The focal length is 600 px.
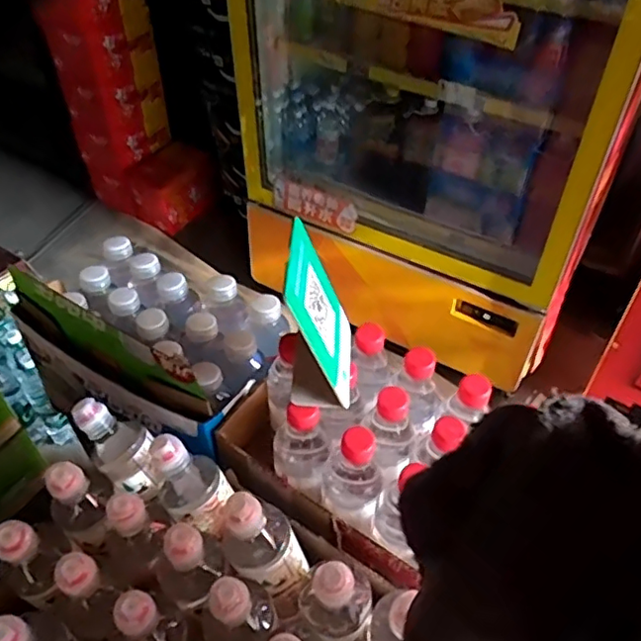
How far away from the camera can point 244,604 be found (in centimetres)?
48.7

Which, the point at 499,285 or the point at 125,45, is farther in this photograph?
the point at 125,45

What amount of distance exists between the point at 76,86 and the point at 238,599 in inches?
82.07

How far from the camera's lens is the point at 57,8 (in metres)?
1.914

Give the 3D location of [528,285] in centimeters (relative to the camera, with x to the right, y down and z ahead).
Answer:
(50.6, -8.5, 145.3)

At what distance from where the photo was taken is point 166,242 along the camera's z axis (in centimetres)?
225.5

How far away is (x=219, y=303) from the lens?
0.830 meters

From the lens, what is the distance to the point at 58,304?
0.718 metres

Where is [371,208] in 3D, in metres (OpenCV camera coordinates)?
(0.141, -0.310, 1.651)

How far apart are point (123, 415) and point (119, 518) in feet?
0.734

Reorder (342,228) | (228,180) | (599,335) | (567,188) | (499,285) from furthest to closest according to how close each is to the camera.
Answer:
(228,180) > (599,335) > (342,228) > (499,285) > (567,188)

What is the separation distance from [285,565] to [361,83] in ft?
4.392

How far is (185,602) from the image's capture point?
536 millimetres

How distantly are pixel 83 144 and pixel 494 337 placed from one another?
1730 mm

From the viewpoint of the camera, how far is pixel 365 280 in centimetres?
173.3

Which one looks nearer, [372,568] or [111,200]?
[372,568]

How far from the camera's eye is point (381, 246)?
1.642 m

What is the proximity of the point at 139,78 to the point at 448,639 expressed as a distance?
7.354 feet

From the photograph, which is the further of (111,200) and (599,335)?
(111,200)

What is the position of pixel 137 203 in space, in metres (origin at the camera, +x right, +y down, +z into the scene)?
(-0.716, -0.457, 2.331)

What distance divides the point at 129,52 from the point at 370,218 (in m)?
1.152

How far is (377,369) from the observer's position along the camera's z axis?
68.3cm

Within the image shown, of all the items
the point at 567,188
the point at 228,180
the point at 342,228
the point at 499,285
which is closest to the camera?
the point at 567,188
